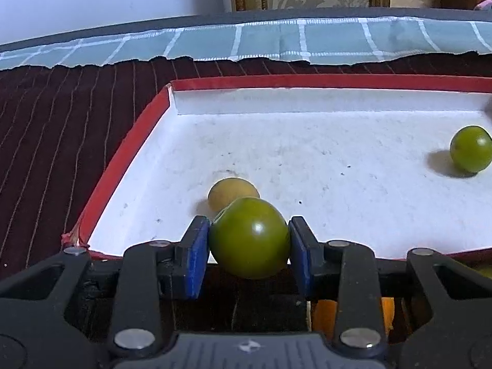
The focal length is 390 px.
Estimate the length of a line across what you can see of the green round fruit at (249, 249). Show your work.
Physical size: about 3.1 cm
Edge pixels: (249, 197), (249, 279)
Size in pixels = 279 - 197 = 82 px
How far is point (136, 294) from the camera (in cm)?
7.6
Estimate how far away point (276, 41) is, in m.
0.51
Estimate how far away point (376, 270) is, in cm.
8.7
